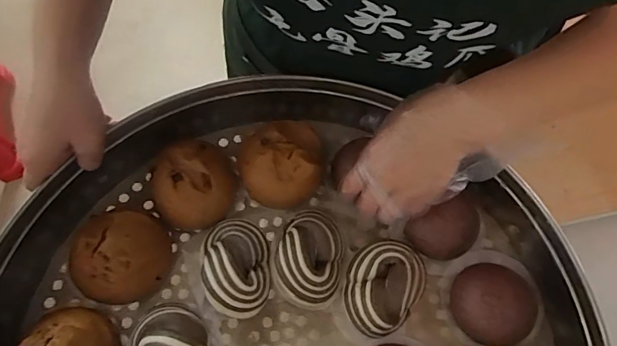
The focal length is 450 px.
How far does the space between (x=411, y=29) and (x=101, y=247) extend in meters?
0.321

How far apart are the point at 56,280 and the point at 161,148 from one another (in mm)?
167

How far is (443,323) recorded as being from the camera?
0.440 m

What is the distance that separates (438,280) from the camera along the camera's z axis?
1.498 ft

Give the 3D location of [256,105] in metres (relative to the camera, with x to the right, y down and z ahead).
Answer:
(-0.060, -0.079, 0.520)

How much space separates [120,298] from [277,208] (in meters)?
0.173

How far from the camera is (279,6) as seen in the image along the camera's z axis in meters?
0.323

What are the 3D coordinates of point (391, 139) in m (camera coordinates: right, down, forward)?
(0.071, -0.029, 0.385)

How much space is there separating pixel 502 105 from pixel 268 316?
0.942 feet

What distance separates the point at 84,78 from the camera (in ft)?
1.212

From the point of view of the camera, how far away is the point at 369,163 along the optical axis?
0.400m

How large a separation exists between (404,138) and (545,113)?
0.109 metres

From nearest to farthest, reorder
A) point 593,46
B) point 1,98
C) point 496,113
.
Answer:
point 593,46, point 496,113, point 1,98

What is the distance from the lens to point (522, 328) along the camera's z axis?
0.404 m

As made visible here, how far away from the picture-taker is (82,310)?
0.410 m

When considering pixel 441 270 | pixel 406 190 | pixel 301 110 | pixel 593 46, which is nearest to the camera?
pixel 593 46

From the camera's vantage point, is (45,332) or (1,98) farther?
(1,98)

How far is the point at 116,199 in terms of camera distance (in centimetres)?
47.5

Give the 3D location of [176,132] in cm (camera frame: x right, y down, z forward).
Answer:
(-14.9, -4.6, 50.4)

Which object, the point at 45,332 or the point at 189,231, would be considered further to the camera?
the point at 189,231

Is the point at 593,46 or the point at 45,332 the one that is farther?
the point at 45,332

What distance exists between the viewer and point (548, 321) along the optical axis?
433mm

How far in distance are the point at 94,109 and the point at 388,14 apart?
0.257 meters
